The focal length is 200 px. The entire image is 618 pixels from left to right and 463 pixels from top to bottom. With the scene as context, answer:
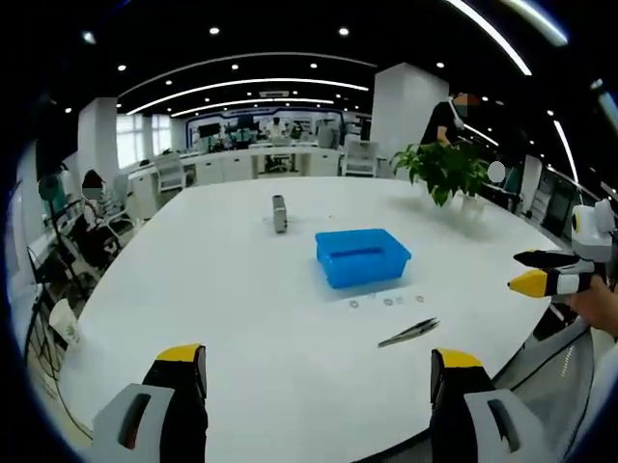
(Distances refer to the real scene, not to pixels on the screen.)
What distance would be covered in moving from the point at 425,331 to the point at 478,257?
0.384 meters

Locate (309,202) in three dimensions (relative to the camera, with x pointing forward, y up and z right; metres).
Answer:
(0.733, 0.177, -0.040)

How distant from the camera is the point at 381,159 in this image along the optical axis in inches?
106.27

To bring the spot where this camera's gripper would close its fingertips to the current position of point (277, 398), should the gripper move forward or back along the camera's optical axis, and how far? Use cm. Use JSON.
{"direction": "forward", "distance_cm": 7.5}

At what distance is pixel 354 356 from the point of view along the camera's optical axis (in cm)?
24.9

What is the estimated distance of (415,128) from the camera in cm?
242.6

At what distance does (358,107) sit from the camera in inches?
189.26

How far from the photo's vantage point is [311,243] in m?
0.488

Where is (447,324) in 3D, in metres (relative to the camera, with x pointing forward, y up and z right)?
(0.288, -0.129, 0.221)

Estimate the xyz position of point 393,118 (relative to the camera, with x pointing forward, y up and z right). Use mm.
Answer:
(2741, 2223, 1224)

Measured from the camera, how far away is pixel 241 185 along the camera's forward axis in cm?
91.8

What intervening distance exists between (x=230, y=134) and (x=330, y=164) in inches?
145.94

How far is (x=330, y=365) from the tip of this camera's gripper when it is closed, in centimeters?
15.2

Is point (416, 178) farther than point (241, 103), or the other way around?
point (241, 103)

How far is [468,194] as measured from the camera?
0.605 metres

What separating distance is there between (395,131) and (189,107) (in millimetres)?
5786

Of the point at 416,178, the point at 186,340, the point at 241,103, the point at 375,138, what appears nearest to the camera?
the point at 186,340

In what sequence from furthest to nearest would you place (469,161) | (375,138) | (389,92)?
(375,138)
(389,92)
(469,161)

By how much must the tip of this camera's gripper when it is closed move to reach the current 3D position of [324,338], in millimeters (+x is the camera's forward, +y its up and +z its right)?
(158, -67, 3)

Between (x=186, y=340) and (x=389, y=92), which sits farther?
(x=389, y=92)

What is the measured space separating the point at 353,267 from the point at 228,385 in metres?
0.266

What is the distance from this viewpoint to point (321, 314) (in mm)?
309

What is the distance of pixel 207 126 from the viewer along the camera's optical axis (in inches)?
157.99

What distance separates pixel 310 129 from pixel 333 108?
0.994 metres

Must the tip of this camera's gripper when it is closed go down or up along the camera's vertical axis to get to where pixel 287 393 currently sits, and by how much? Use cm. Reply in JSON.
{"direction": "down", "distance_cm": 11.3}

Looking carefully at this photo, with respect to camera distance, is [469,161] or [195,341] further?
[469,161]

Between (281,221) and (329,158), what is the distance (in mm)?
2417
